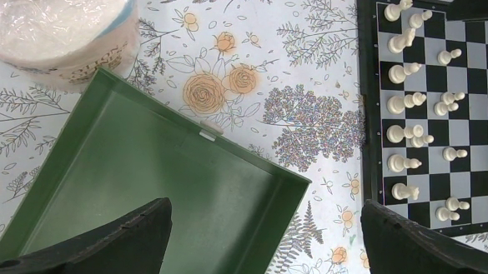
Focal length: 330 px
how far till the fingertips are even with the board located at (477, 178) -> 6.4 inches.
How should I move, left or right, to get my gripper in line with the board? -> Right.
Check whether the green tray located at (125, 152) sits less than 18 inches away from the jaw tips. Yes or no? -> Yes.
